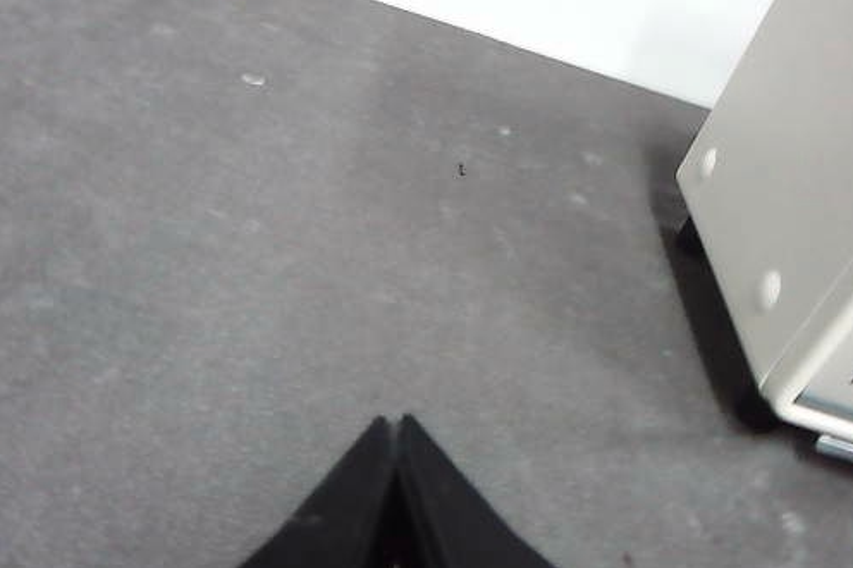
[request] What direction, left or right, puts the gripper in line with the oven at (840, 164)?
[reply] Going by the photo, right.
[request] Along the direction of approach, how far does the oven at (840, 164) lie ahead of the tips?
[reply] Around 20.1 cm forward.
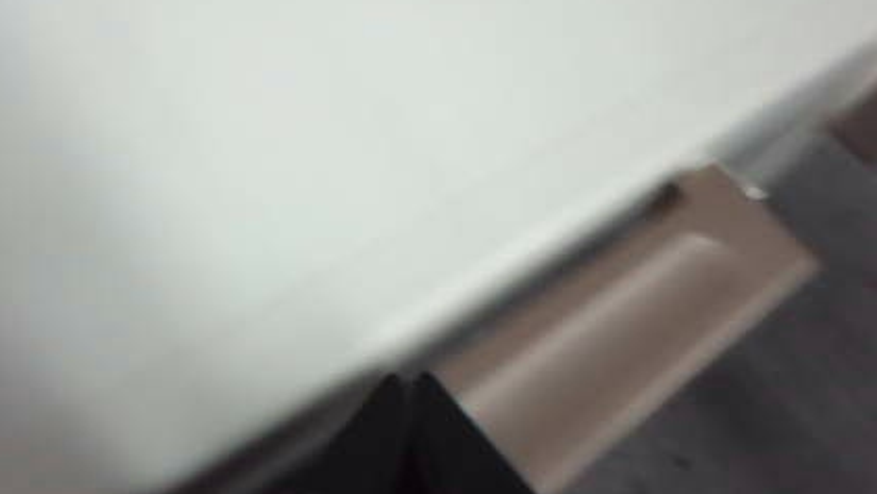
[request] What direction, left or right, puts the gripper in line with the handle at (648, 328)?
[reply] Going by the photo, right.
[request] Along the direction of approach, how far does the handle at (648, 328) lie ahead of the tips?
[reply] Around 2.7 cm forward.
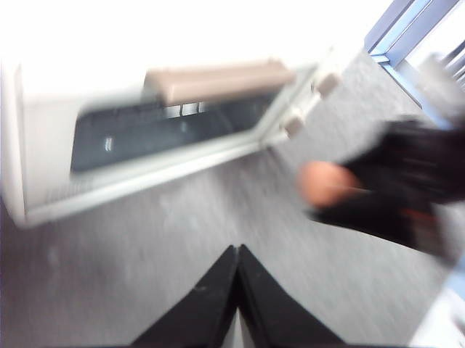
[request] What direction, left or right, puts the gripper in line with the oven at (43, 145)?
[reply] Going by the photo, left.
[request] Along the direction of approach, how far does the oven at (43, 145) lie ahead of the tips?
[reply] Around 11.1 cm forward.
